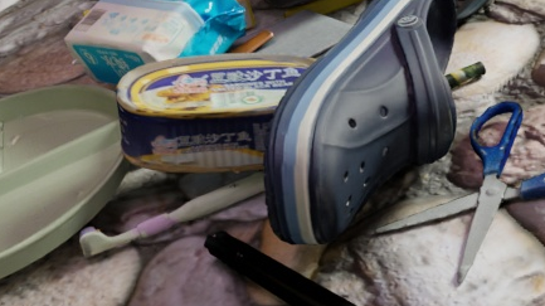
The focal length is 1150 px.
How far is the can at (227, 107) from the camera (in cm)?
78.3
